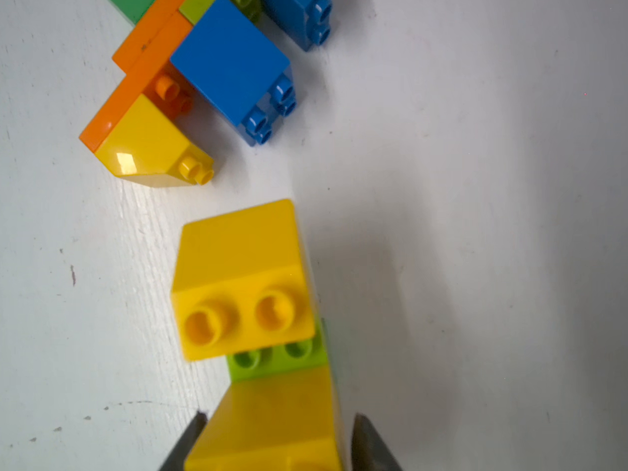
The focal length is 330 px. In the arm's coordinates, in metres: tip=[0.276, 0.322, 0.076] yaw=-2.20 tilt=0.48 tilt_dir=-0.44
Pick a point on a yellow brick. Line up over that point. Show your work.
Yellow brick: pixel (269, 454)
Spot straight below the gripper: (274, 434)
Offset right in the picture: about 0.002 m
Offset up in the picture: about 0.011 m (measured parallel to the ground, though from here the point appears below the landing spot)
Picture right, in the arm's axes = (cos(yaw), sin(yaw)) = (cos(-2.20), sin(-2.20)) = (-0.589, -0.808)
Picture up, in the arm's axes = (-sin(yaw), cos(yaw)) = (0.808, -0.589)
Move = offset right * picture right + offset up * picture up = 0.002 * (-0.589, -0.808) + 0.011 * (0.808, -0.589) = (0.008, -0.008) m
New position = tip + move = (0.276, 0.322) + (0.008, -0.008) = (0.284, 0.314) m
Distance to move = sqrt(0.008^2 + (-0.008)^2) = 0.011 m
Already lined up (within 0.02 m)? 0.011 < 0.02, so yes
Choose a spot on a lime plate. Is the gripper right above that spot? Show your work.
Lime plate: pixel (277, 362)
Spot straight below the gripper: (274, 434)
Offset right in the picture: about 0.000 m
Offset up in the picture: about 0.020 m
Picture right, in the arm's axes = (cos(yaw), sin(yaw)) = (cos(-2.20), sin(-2.20)) = (-0.589, -0.808)
Picture up, in the arm's axes = (-sin(yaw), cos(yaw)) = (0.808, -0.589)
Move = offset right * picture right + offset up * picture up = 0.000 * (-0.589, -0.808) + 0.020 * (0.808, -0.589) = (0.016, -0.012) m
New position = tip + move = (0.276, 0.322) + (0.016, -0.012) = (0.292, 0.310) m
Distance to move = sqrt(0.016^2 + (-0.012)^2) = 0.02000 m
Lined up (within 0.02 m)? 0.02000 >= 0.02, so no
